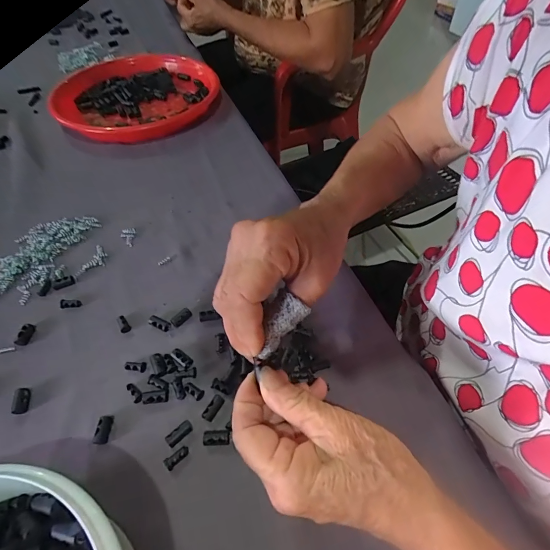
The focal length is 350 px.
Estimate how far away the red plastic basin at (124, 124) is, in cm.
55.3
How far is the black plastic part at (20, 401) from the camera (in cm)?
26.7
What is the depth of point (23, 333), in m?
0.297
